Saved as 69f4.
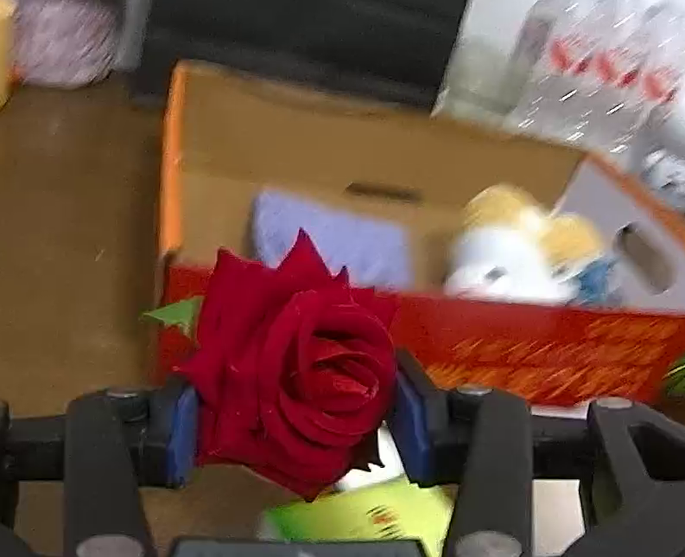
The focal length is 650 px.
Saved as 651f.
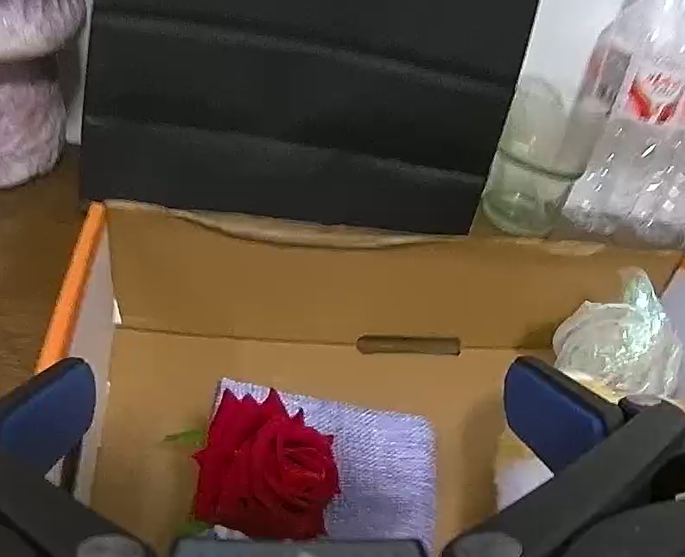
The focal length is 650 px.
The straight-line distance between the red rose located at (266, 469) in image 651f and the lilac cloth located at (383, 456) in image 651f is 7.7 cm.
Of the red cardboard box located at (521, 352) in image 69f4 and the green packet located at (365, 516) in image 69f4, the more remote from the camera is the red cardboard box.
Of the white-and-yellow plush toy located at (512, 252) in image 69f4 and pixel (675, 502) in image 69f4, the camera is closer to pixel (675, 502) in image 69f4.
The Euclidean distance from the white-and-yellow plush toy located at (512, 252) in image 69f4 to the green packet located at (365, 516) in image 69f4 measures 18.1 cm.
